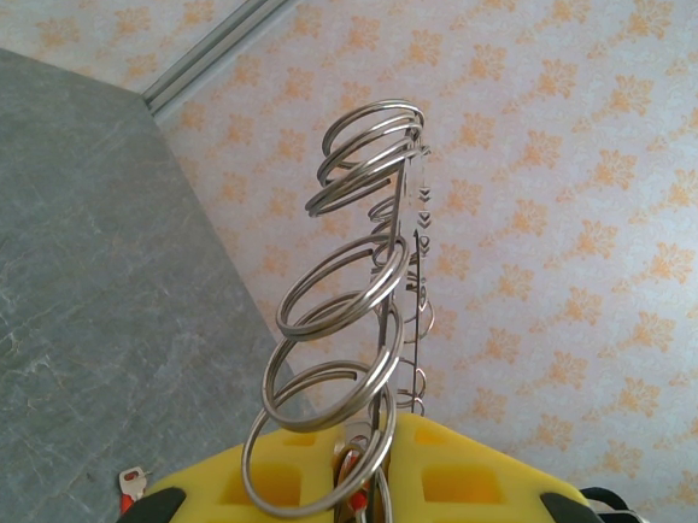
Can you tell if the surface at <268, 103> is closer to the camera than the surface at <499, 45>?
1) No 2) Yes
1
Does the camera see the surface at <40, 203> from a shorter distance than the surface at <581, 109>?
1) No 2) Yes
2
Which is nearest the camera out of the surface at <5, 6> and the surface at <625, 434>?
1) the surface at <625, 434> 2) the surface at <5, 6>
2
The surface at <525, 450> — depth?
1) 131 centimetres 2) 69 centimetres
2
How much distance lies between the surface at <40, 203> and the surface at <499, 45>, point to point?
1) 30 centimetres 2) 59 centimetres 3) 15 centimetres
2
